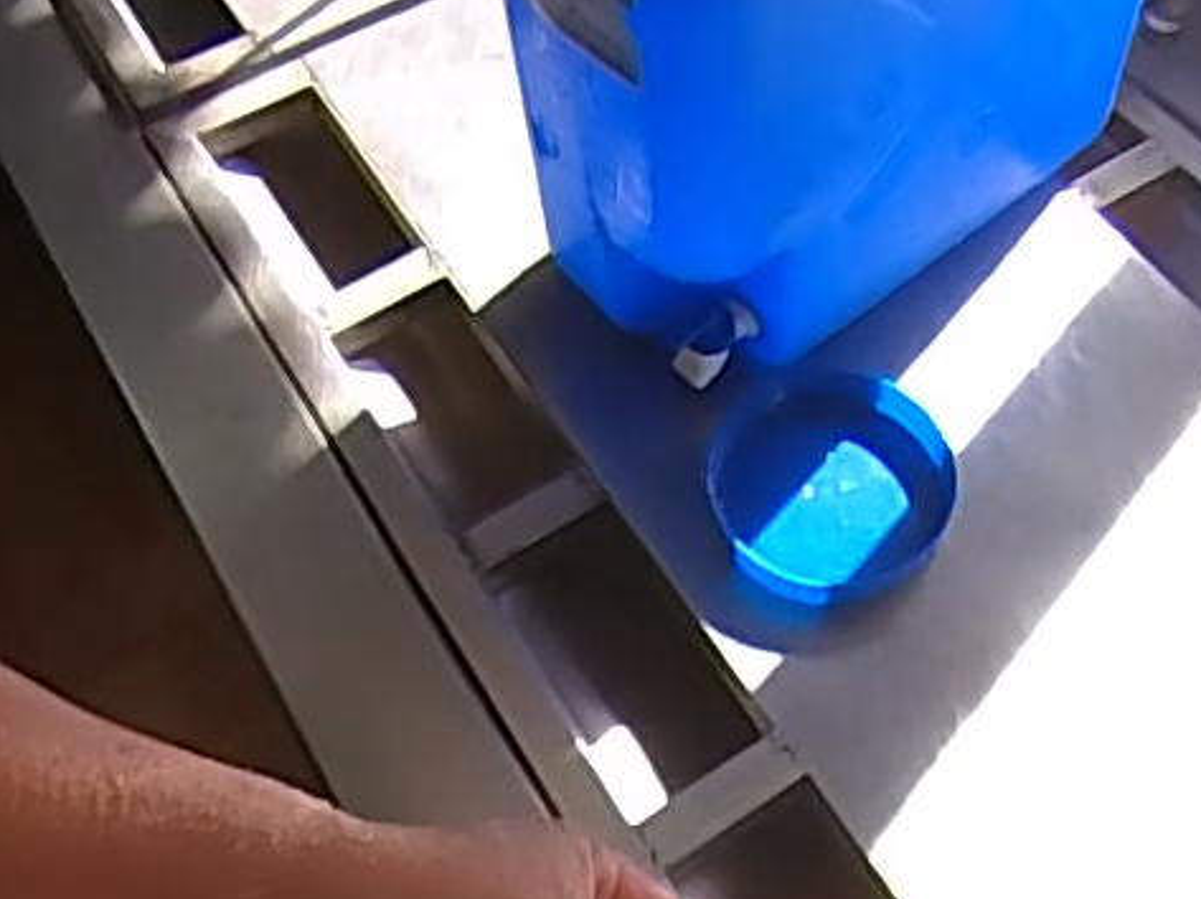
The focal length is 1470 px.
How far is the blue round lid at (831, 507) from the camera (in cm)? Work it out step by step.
Edges: (705, 491), (958, 491)
Real span ≈ 12.9 cm
Apparent span = 958 - 705 = 253 px
Distance = focal length * real span / apparent span = 1470 * 12.9 / 253 = 75.0 cm
